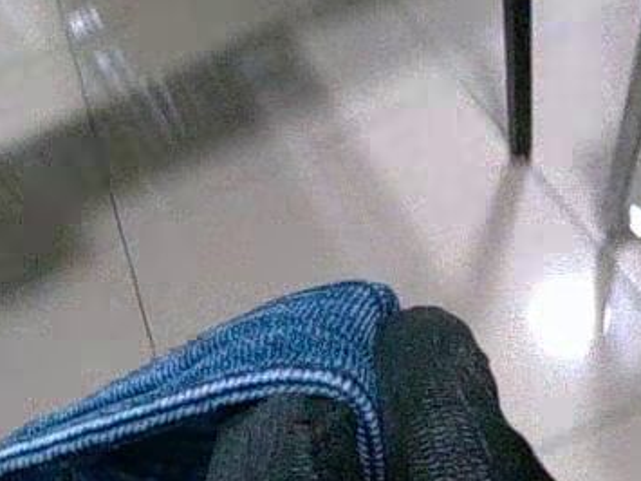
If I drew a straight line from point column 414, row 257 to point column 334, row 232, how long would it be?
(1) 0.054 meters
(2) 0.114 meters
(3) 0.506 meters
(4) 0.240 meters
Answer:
2
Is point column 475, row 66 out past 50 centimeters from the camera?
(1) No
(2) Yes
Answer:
2
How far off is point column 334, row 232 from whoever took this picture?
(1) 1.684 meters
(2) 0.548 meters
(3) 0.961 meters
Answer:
3
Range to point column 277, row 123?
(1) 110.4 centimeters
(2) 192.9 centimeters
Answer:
1
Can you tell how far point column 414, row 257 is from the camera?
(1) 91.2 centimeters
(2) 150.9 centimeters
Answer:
1
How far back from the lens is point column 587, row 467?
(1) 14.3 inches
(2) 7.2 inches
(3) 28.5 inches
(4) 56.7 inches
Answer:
3
